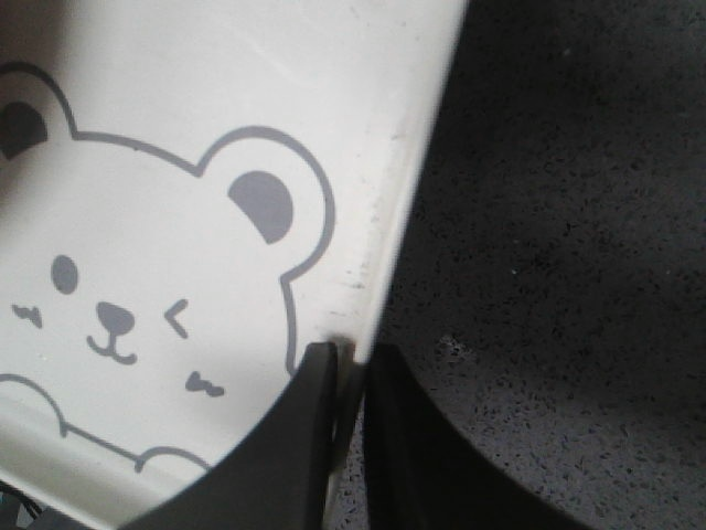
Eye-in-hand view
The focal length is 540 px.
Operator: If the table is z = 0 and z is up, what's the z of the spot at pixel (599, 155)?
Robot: 0 millimetres.
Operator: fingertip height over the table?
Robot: 100 millimetres.
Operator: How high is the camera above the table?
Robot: 210 millimetres.
